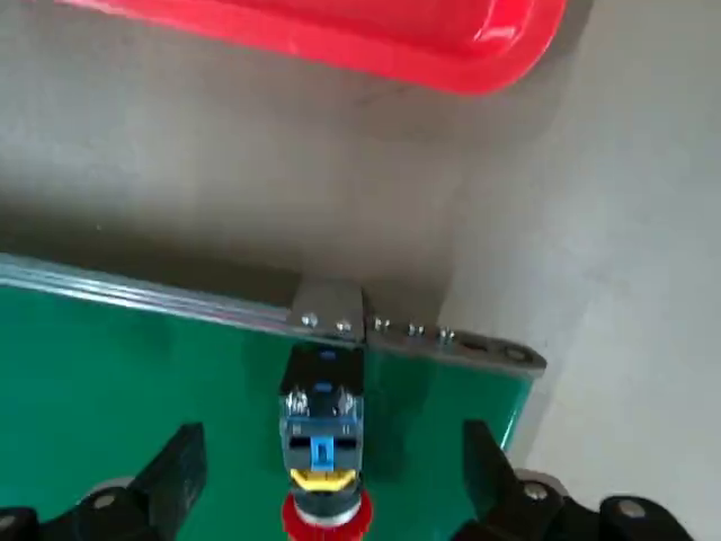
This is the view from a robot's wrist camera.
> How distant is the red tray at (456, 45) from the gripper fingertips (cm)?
Approximately 17.6 centimetres.
